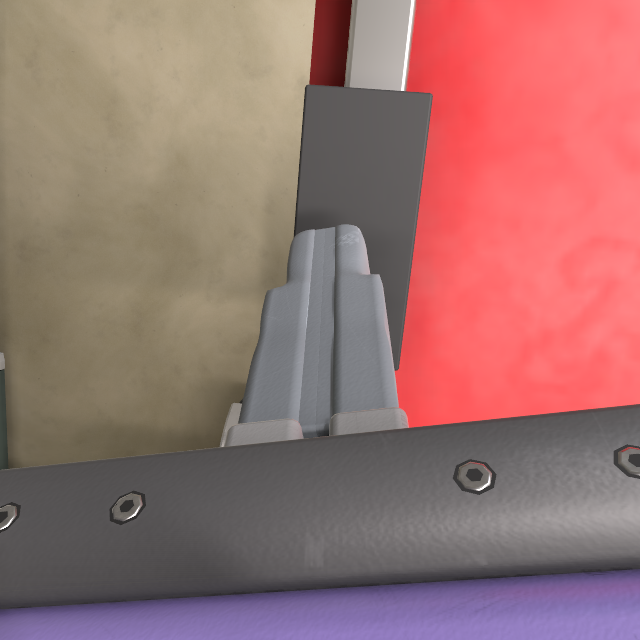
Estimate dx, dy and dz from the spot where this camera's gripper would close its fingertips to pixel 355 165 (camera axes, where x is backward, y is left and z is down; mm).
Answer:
(-11, -7, -34)

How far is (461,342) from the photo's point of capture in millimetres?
210

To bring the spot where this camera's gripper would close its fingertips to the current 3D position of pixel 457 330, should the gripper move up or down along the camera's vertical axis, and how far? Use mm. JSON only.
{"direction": "down", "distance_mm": 19}

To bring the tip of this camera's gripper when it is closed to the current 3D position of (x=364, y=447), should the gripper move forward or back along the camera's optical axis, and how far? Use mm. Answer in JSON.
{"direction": "back", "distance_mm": 87}

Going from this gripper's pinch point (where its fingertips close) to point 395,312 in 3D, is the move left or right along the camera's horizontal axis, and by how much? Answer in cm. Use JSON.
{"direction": "right", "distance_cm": 2.1}

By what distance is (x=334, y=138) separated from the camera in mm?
163

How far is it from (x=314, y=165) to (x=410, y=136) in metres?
0.03

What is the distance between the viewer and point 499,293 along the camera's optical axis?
0.671 ft

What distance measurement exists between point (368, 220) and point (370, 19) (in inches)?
2.41

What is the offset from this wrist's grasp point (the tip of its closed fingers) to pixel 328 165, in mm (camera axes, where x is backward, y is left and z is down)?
(-12, 1, -35)

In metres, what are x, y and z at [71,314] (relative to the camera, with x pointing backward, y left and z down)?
(-1.517, 0.736, -0.016)

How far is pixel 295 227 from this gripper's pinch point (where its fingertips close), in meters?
0.03

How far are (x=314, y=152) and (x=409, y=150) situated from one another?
30 millimetres

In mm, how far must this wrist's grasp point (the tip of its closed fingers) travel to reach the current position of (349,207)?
26

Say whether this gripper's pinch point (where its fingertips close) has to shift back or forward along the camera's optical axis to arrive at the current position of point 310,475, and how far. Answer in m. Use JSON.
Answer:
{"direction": "back", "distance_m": 0.089}

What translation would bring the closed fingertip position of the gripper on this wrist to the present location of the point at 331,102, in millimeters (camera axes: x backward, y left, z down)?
(-8, 0, -53)

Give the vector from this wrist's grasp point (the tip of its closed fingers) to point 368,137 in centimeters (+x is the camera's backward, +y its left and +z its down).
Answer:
(-0.9, -1.1, -4.3)

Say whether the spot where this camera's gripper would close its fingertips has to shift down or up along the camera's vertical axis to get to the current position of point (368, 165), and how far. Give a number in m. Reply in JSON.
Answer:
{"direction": "up", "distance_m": 0.034}

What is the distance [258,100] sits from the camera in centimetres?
134.5

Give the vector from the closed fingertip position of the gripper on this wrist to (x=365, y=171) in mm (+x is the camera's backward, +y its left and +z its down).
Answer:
(-11, -10, -32)
